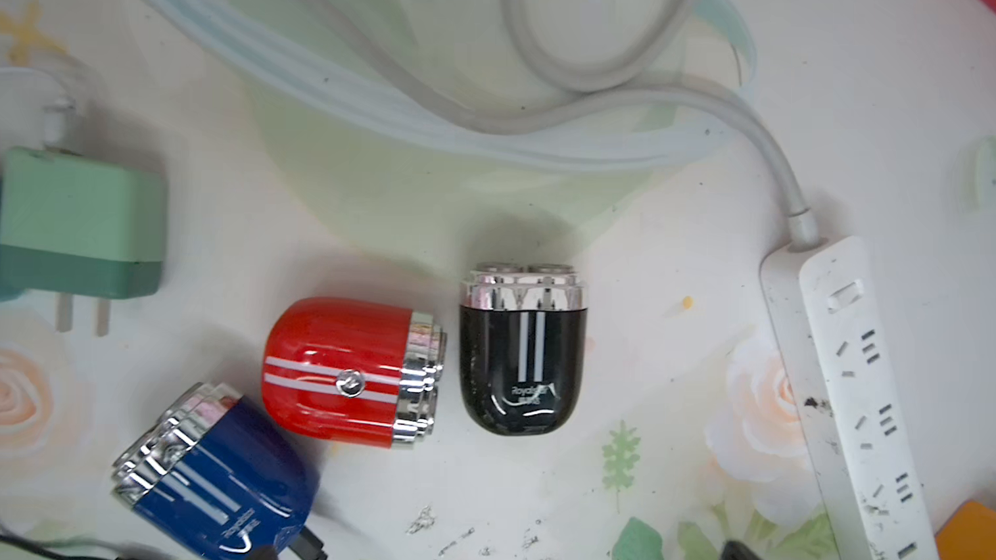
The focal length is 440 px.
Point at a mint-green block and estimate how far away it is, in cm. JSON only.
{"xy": [81, 240], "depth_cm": 15.6}
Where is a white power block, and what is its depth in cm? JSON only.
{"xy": [817, 283], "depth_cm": 21.7}
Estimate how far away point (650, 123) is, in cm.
21.2
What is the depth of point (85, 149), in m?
0.175
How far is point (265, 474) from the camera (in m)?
0.180
